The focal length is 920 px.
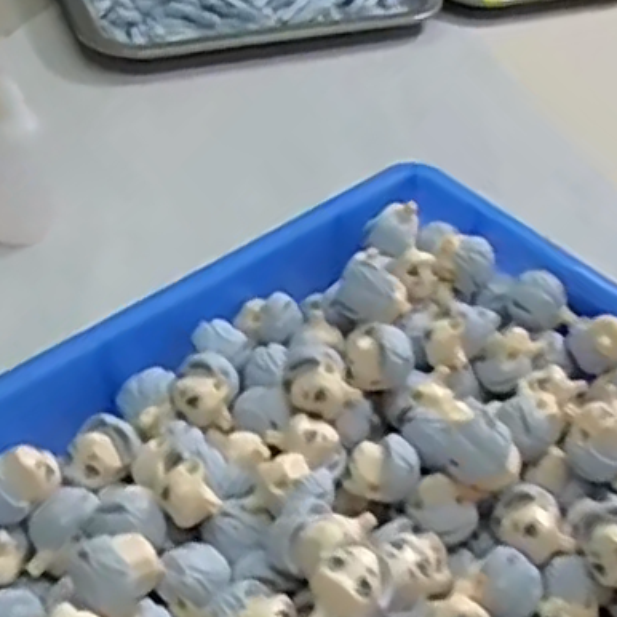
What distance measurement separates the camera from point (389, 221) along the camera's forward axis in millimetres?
418

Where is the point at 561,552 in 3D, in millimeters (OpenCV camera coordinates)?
(88, 85, 320)

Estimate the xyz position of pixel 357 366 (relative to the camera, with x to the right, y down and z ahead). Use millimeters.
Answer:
(19, 22, 352)

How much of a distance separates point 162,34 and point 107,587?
1.407 ft

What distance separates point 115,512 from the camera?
0.31 metres

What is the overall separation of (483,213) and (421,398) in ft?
0.34

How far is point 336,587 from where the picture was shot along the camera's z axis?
26.4 centimetres

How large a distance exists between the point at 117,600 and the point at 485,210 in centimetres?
23.5

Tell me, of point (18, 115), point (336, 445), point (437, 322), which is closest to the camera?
point (336, 445)

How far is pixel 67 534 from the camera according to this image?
0.31 meters

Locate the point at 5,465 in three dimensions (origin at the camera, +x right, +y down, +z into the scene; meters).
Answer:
(-0.097, 0.050, 0.308)

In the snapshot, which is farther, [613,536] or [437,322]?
[437,322]

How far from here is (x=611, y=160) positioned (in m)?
0.81

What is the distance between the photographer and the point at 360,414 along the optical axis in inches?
13.90

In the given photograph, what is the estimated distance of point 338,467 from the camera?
34.0 cm

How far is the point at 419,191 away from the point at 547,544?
0.18 m

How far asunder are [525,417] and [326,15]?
408mm

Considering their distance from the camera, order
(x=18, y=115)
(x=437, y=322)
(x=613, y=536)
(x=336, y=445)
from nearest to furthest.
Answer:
(x=613, y=536) → (x=336, y=445) → (x=437, y=322) → (x=18, y=115)

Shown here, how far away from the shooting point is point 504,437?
1.044 feet

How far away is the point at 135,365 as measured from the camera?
0.36m

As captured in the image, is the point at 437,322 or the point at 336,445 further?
the point at 437,322

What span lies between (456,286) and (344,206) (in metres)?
0.06
